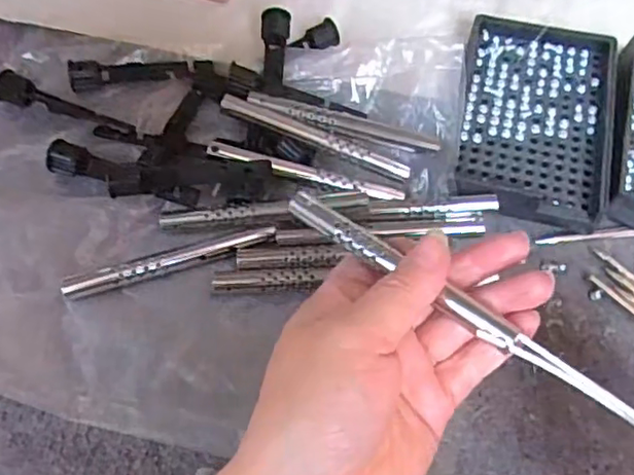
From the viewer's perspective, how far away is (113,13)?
0.403 meters

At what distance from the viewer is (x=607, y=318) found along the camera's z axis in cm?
32.7

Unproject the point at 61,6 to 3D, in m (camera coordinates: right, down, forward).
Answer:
(-0.165, -0.149, 0.405)

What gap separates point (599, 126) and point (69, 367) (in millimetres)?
316

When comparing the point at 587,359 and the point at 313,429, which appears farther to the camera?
the point at 587,359

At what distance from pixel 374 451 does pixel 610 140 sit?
0.241 m

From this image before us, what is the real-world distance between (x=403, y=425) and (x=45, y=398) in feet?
0.552

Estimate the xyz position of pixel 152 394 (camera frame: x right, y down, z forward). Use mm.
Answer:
(-77, 73, 293)

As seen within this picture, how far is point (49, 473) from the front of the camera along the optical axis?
0.276 metres

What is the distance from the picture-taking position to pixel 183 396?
11.65 inches

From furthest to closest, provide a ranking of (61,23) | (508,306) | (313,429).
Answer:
(61,23) → (508,306) → (313,429)

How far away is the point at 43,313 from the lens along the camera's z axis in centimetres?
30.2

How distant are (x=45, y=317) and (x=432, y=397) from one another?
187mm

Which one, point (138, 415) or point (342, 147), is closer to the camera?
point (138, 415)

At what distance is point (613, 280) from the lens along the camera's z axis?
1.101 feet

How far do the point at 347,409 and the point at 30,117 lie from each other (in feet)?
0.885

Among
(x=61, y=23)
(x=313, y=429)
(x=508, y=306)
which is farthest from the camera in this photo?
(x=61, y=23)

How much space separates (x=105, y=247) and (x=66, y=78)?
11.8cm

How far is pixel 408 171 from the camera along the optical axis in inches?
13.65

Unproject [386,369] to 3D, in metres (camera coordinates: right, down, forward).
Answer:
(0.023, 0.044, 0.210)

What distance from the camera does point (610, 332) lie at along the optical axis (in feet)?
1.060

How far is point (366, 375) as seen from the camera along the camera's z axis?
204mm
